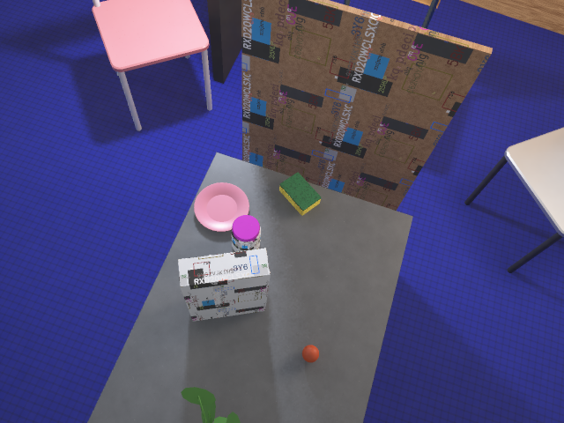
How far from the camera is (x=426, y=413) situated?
2048mm

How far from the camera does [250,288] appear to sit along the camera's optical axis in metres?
1.13

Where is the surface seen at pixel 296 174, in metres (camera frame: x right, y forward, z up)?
(0.043, 1.470, 0.107)

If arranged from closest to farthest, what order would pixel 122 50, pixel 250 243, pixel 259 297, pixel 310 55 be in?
pixel 259 297, pixel 250 243, pixel 310 55, pixel 122 50

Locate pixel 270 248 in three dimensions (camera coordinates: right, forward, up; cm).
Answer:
(-3.3, 140.1, -10.4)

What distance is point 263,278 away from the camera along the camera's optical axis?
1081 millimetres

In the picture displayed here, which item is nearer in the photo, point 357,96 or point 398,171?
point 357,96

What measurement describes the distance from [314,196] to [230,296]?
0.43 metres

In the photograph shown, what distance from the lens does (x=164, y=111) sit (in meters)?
2.62

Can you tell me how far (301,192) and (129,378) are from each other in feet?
2.19

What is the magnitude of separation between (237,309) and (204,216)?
30.0cm

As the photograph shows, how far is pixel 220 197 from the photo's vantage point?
1.46 metres

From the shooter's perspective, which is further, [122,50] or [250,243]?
[122,50]

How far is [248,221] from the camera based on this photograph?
131.1cm

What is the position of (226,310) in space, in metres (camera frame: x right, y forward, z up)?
(-0.138, 1.258, -0.248)

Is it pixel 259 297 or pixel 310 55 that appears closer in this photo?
pixel 259 297

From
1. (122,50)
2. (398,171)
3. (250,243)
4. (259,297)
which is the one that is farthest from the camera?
(122,50)

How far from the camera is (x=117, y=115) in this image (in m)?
2.59

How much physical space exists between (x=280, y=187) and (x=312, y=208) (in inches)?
4.36

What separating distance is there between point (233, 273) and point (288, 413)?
407mm

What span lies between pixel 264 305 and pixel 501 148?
1.93 metres

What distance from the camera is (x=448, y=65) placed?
1277 mm

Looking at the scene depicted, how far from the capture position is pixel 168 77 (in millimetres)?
2724
